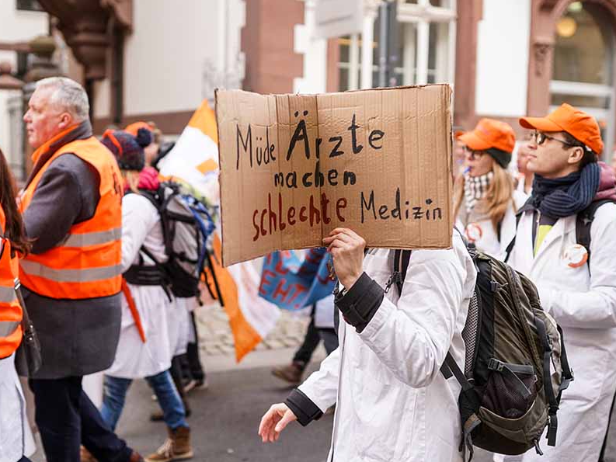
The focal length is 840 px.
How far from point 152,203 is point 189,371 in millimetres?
1808

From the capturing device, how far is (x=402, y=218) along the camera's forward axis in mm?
2048

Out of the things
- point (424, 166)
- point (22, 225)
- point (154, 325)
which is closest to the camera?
point (424, 166)

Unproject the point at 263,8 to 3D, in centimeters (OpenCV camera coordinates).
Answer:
(-49, -248, 930)

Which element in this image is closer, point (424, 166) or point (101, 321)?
point (424, 166)

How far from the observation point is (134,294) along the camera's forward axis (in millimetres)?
4828

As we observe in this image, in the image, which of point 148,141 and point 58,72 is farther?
point 58,72

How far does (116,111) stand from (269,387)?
7728mm

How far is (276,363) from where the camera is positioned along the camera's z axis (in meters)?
6.97

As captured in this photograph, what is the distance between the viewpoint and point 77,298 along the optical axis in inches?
145

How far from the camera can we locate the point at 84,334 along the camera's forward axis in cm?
370

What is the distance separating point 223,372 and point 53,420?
305 cm

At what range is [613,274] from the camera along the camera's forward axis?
330 centimetres

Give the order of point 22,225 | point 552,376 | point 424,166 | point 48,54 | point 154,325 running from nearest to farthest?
point 424,166
point 552,376
point 22,225
point 154,325
point 48,54

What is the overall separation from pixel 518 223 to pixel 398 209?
5.95 ft

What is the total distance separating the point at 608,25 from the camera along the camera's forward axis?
42.3ft

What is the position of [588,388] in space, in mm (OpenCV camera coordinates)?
(1124, 632, 3384)

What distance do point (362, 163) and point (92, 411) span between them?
2445 millimetres

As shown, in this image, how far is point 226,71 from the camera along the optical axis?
993 centimetres

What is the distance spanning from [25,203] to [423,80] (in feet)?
27.5

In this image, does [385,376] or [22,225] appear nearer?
[385,376]

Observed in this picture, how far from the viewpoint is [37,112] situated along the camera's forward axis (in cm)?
374

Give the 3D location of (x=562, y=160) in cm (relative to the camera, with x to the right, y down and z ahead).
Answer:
(106, -30, 352)
